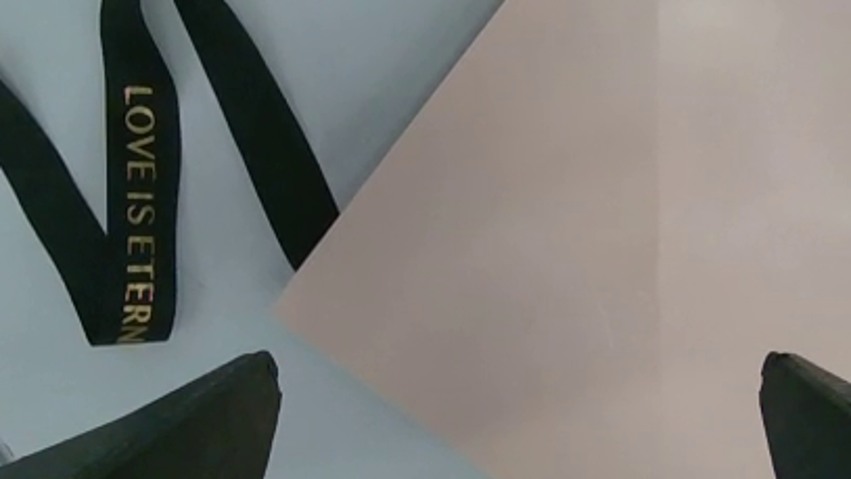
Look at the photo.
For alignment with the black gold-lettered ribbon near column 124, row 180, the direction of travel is left.
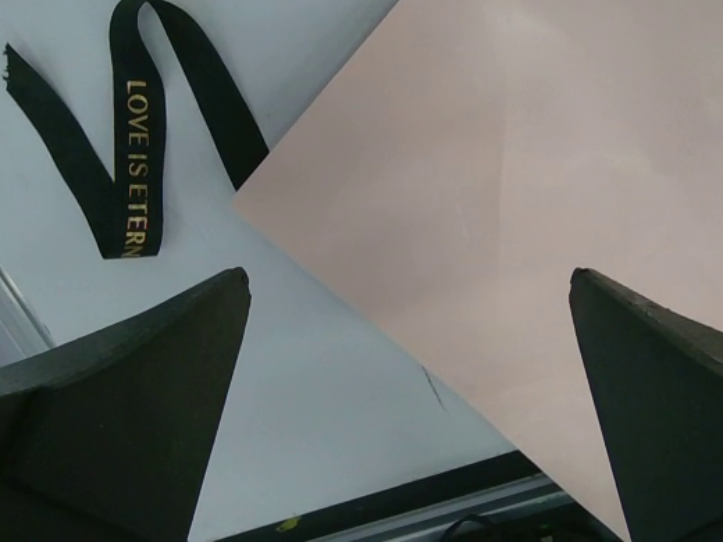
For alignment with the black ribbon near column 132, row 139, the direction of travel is left.
